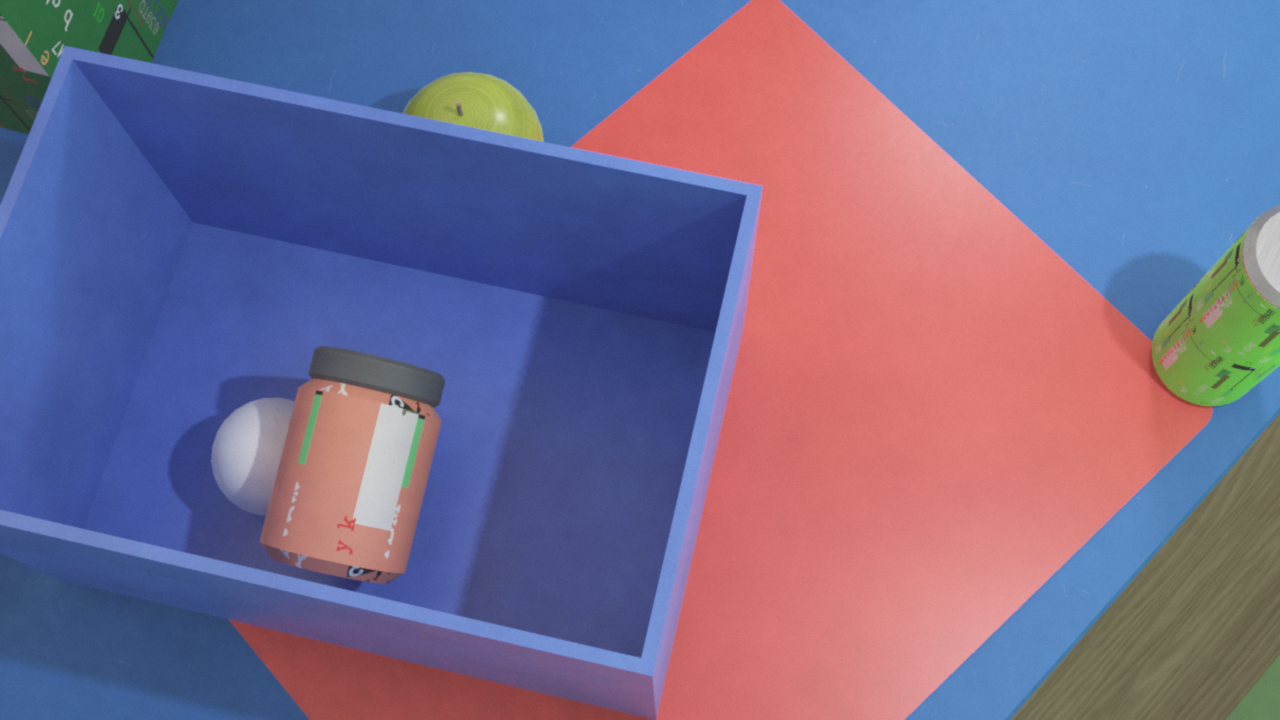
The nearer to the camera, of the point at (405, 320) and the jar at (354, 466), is the jar at (354, 466).
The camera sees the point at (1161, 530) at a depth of 0.72 m.
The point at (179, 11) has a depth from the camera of 0.83 m.
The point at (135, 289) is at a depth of 0.73 m.
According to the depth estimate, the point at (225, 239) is 0.78 m from the camera.
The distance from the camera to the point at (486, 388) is 0.75 m.
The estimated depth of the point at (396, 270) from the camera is 0.77 m.
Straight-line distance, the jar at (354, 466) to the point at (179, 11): 0.33 m.
